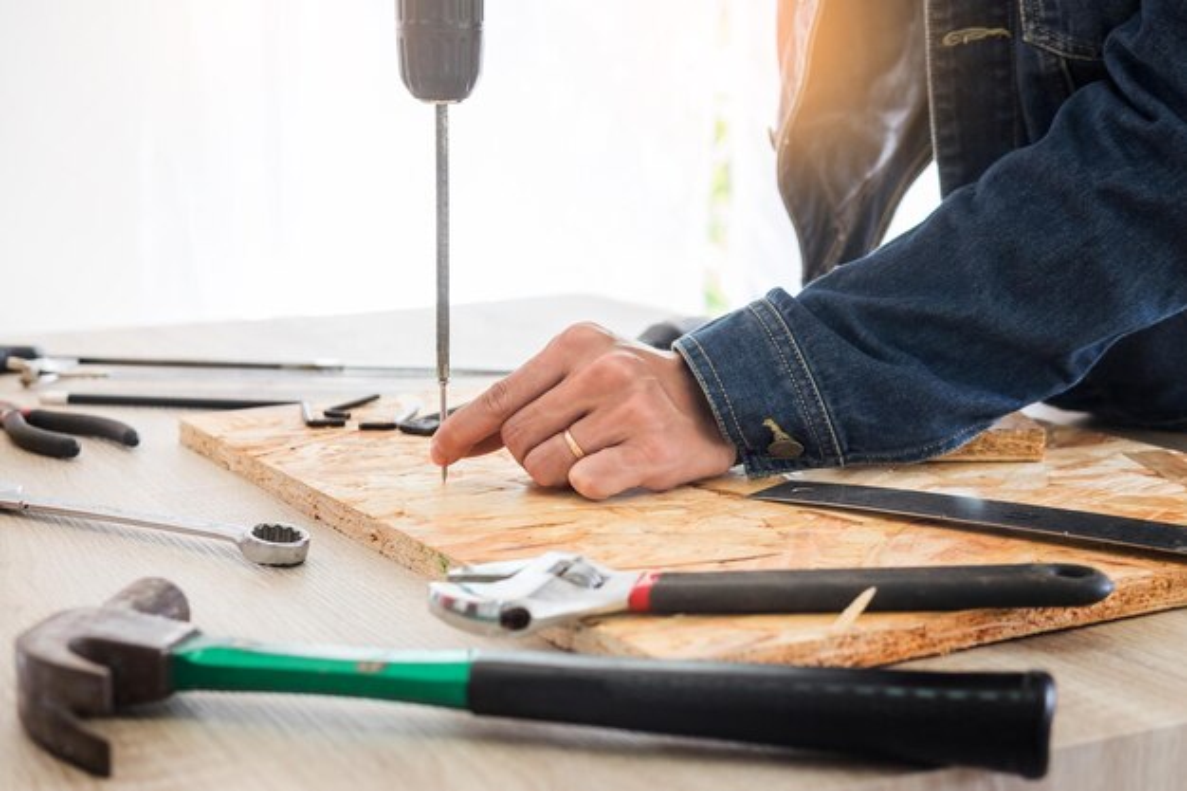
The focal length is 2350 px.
**Question:** In terms of distance to the camera, which is greater: the drill bit or the black rubber grip seen at (x=787, y=704)?
**Answer:** drill bit

**Question:** camera to the green handled hammer distance pls
Give it in centimetres. Digits only.
**Answer:** 71.4

**Question:** Does the surface at (x=911, y=82) lie farther from the camera than the jacket cuff? Yes or no?
**Answer:** yes

**Question:** Any idea how far the green handled hammer seen at (x=526, y=685) is from the black rubber grip seen at (x=787, y=704), in centimetres? Digits only.
**Answer:** 8.0

**Question:** The surface at (x=615, y=368) is less than 40 cm from camera, true? Yes or no?
**Answer:** no

**Question:** What's the distance from my viewpoint to the surface at (x=928, y=456), in centimetres? Digits only.
**Answer:** 102.3

